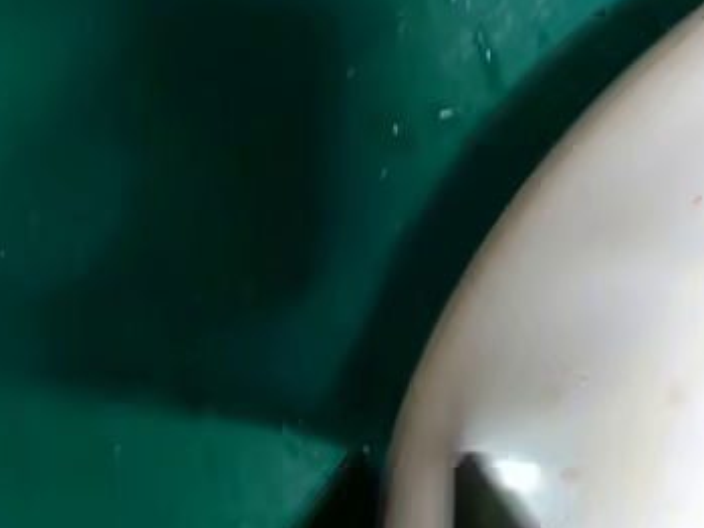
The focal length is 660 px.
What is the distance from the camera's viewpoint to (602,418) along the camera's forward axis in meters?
0.092

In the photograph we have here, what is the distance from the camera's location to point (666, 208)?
0.086 meters

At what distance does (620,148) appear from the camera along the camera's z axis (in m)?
0.086

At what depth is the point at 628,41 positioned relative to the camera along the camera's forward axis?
8.5 cm

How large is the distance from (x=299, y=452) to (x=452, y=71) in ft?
0.205

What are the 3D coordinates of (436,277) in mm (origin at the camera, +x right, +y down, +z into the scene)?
(13, 2, 95)

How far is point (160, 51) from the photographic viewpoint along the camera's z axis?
8.6cm

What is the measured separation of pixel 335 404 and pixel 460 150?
0.142 ft

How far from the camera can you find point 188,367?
10.0 centimetres

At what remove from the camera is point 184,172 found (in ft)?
0.299

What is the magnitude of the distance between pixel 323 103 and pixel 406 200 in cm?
1.8

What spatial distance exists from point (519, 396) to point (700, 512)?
0.129 ft

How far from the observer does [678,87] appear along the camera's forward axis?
0.084 meters

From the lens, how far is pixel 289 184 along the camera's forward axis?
0.302 feet

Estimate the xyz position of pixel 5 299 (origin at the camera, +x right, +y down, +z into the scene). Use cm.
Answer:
(-4.8, 0.5, 9.6)

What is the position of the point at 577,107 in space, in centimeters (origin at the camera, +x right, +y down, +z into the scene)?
(3.1, -2.2, 8.7)

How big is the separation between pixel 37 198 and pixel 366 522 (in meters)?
0.061
